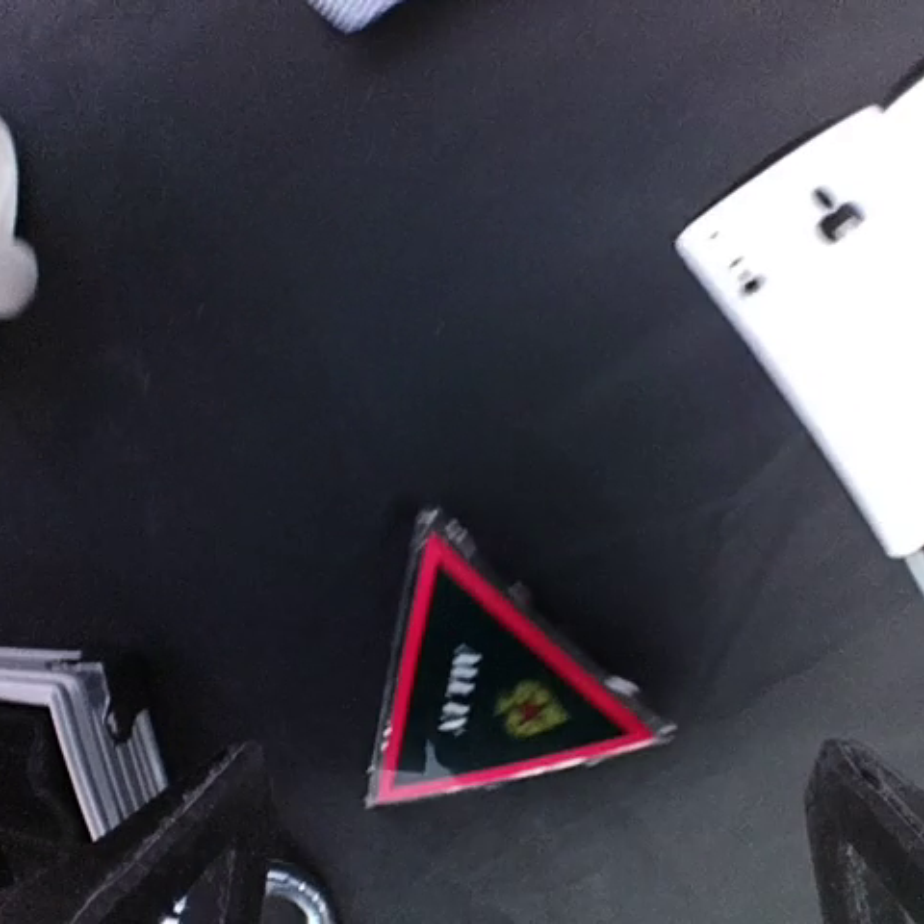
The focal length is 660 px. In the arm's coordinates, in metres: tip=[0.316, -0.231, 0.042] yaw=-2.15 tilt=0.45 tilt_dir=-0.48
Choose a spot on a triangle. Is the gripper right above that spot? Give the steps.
Triangle: at (491, 703)
Where the gripper would land: (549, 718)
Offset right in the image ≈ -0.012 m
Offset up in the image ≈ 0.003 m
Image right, in the arm's axes = (cos(yaw), sin(yaw)) = (cos(-2.15), sin(-2.15)) = (-0.547, -0.837)
Image up, in the arm's axes = (-sin(yaw), cos(yaw)) = (0.837, -0.547)
Move = offset right × image right + offset up × image up = -0.012 × (-0.547, -0.837) + 0.003 × (0.837, -0.547) = (0.009, 0.008) m
Goal = tip + move = (0.316, -0.231) + (0.009, 0.008) = (0.325, -0.223) m
Distance to move = √(0.009² + 0.008²) = 0.012 m
Lined up (within 0.02 m)? 0.012 < 0.02, so yes
